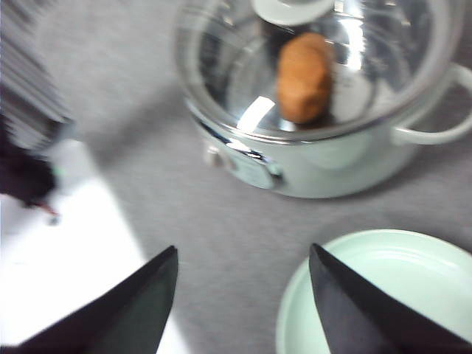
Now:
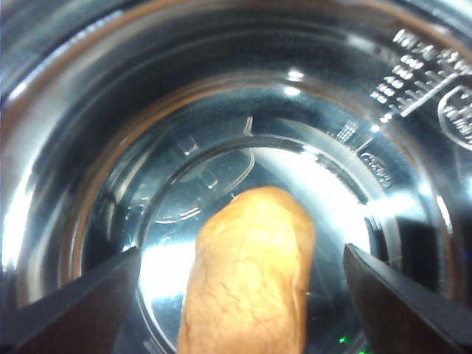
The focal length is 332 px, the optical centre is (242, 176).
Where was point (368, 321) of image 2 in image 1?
on the gripper
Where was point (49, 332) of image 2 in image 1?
on the gripper
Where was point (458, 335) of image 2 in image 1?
on the gripper
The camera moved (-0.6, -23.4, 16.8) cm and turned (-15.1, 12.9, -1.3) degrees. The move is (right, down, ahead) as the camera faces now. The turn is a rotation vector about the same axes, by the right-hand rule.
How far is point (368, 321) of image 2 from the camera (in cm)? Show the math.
Same point in image 1: it moves with the camera, so can't triangulate
Estimated depth ≈ 10.6 cm
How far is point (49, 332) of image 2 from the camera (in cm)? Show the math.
Same point in image 1: it moves with the camera, so can't triangulate
Estimated depth ≈ 7.3 cm
